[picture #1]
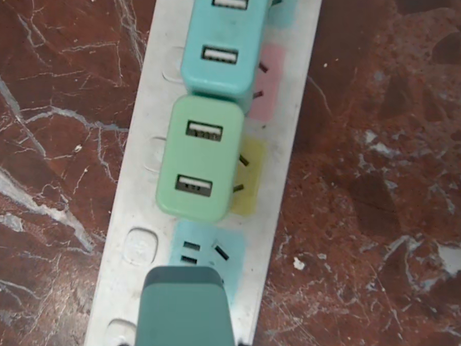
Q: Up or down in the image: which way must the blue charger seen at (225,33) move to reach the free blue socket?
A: down
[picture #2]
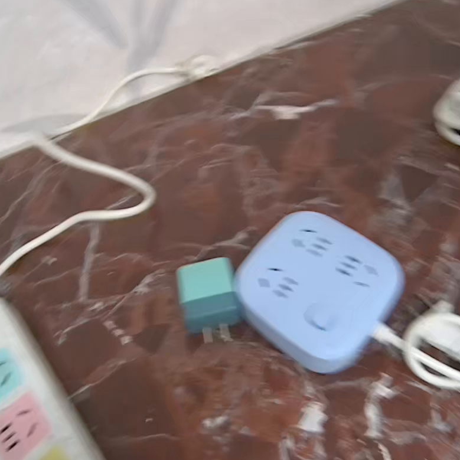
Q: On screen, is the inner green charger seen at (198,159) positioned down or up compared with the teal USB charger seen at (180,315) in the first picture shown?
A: up
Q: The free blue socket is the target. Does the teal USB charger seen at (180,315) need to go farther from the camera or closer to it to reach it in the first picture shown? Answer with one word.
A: farther
